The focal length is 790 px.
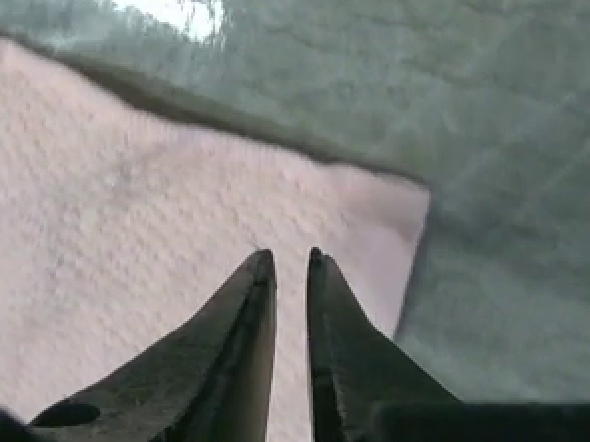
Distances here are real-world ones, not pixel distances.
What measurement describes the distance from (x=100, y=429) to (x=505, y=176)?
0.110m

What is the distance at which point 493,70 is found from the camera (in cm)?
14.9

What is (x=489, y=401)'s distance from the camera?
18.9cm

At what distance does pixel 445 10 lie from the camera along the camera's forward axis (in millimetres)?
146

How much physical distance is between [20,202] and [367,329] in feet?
0.386

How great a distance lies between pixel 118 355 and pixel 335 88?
0.098 metres

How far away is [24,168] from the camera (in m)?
0.187

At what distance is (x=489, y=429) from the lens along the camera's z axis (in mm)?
34

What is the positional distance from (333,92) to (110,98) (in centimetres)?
5.0

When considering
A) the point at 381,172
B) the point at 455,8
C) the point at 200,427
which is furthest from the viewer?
the point at 381,172

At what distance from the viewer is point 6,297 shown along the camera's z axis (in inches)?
8.27

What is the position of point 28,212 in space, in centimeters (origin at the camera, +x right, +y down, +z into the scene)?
(-6.5, -0.2, 19.3)

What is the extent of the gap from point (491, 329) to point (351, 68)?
69 millimetres

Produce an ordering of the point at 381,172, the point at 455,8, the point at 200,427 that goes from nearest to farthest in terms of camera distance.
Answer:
the point at 200,427 → the point at 455,8 → the point at 381,172

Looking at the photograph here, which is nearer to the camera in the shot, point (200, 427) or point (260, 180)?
point (200, 427)

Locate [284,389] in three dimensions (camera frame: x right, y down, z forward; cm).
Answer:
(-0.3, 4.3, 20.4)

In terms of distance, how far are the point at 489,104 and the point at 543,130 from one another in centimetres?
1.2

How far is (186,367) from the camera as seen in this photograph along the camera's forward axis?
9.2 cm

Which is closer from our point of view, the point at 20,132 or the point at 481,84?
the point at 481,84

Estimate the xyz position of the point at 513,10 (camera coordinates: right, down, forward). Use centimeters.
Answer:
(4.1, -3.9, 14.3)

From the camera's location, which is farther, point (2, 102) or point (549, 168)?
point (2, 102)

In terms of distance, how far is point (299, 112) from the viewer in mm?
164

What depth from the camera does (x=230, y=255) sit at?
186 mm
